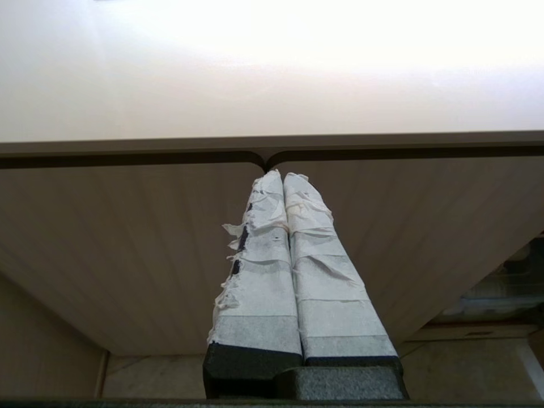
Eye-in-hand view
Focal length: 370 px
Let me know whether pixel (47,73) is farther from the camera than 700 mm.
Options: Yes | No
No
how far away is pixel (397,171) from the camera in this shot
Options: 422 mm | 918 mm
422 mm
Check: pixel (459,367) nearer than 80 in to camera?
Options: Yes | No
Yes
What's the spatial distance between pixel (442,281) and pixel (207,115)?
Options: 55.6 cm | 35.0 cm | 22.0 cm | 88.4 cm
55.6 cm
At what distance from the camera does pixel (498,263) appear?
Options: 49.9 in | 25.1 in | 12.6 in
25.1 in
